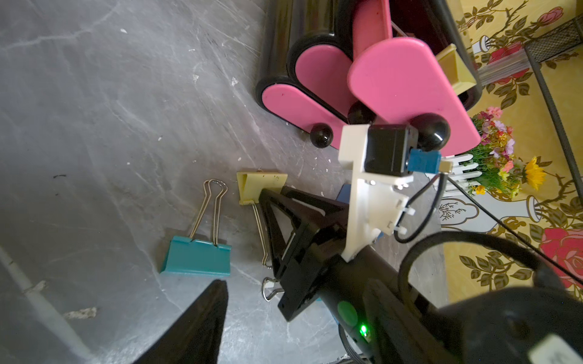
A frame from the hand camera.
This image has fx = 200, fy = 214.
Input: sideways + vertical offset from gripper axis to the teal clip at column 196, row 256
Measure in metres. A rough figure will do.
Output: left: 0.08, down: 0.04
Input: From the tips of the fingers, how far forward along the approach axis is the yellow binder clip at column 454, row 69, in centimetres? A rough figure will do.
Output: 10
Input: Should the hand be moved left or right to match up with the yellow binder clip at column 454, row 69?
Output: right
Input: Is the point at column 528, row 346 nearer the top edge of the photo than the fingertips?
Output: no
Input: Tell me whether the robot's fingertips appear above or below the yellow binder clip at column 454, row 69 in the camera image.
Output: below
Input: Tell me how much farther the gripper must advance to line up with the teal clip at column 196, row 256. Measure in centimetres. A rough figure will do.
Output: 6
